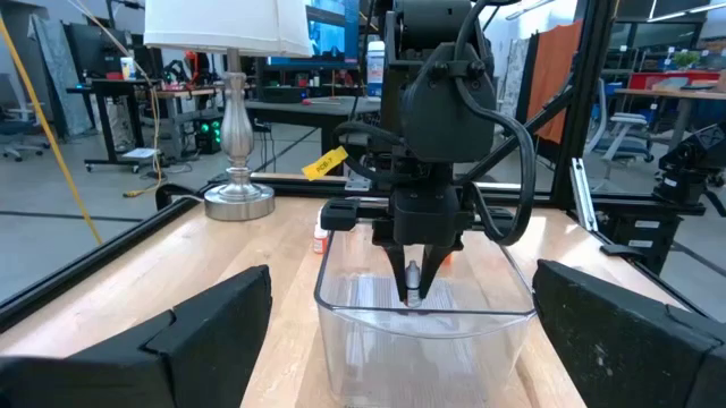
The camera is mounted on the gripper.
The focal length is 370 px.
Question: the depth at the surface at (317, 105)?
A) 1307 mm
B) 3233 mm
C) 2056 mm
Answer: A

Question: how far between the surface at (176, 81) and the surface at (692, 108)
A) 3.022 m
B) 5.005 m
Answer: B

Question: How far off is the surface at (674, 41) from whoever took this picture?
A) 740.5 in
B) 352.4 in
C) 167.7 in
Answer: C

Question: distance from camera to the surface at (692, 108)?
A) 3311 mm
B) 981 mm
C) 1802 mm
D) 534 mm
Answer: A

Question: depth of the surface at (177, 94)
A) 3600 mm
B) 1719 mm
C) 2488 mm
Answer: A

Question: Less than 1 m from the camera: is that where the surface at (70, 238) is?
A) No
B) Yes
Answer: A

